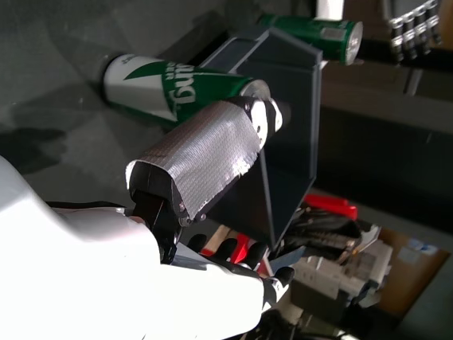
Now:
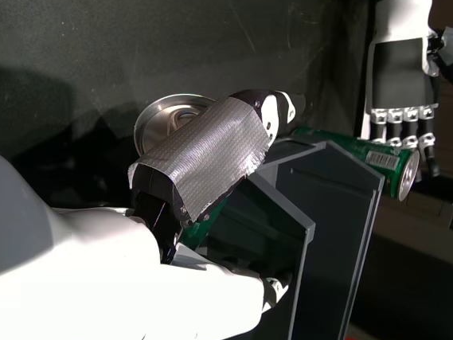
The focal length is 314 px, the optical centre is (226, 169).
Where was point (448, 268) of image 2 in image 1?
[397, 128]
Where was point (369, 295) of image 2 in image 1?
[332, 163]
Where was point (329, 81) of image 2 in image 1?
out of view
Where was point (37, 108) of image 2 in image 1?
[82, 33]
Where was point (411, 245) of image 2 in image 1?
[367, 113]
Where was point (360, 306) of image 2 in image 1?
[325, 173]
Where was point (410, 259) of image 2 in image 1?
[366, 125]
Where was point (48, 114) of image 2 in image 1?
[89, 36]
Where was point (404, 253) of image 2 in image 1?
[361, 121]
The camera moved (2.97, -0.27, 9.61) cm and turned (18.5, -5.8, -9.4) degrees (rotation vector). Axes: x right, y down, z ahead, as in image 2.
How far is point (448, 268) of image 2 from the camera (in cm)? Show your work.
Match in image 1: (397, 128)
Lens distortion: small
Corrected for the turn = (397, 128) rotated by (-18.5, 5.8, 9.4) degrees = (442, 265)
Parallax in x = 442 - 448 = -6 px, too small to triangulate
Depth ≈ 183.1 cm
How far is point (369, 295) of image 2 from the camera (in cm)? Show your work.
Match in image 1: (332, 163)
Lens distortion: small
Corrected for the turn = (332, 163) rotated by (-18.5, 5.8, 9.4) degrees = (367, 292)
Parallax in y = 292 - 295 = -3 px, too small to triangulate
Depth ≈ 228.5 cm
